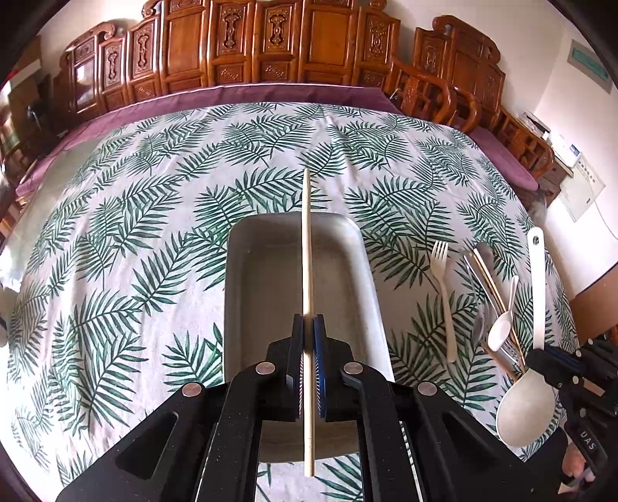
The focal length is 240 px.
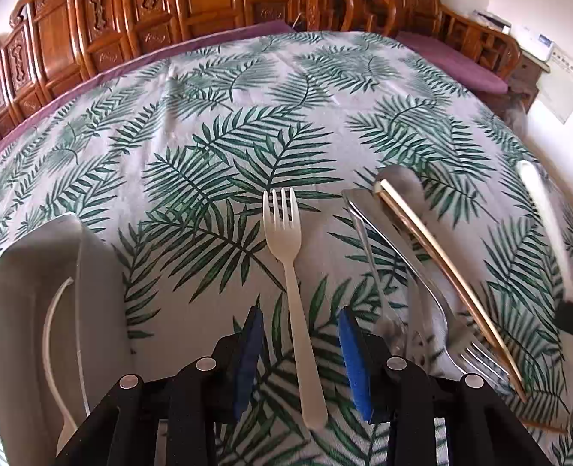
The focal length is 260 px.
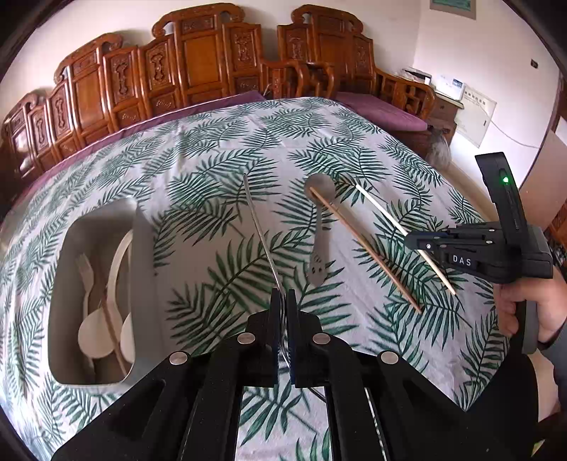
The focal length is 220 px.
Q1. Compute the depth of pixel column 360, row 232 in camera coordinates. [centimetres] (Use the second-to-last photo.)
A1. about 18.5cm

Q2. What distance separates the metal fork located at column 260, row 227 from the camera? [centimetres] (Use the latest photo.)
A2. about 25.6cm

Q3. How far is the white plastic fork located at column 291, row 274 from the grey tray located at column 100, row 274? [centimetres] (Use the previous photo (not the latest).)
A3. about 12.6cm

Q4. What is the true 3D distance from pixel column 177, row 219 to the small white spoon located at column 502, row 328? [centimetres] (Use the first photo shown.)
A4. about 45.1cm

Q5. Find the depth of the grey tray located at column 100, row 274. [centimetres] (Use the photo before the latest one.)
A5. about 13.5cm

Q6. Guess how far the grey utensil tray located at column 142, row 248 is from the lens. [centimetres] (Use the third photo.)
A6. about 19.3cm

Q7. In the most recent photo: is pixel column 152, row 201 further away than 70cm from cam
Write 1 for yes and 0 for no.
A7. 0

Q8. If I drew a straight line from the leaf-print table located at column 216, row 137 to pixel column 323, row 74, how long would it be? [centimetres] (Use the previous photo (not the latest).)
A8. about 19.7cm

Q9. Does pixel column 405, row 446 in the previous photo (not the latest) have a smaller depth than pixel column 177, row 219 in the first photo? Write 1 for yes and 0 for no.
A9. 1

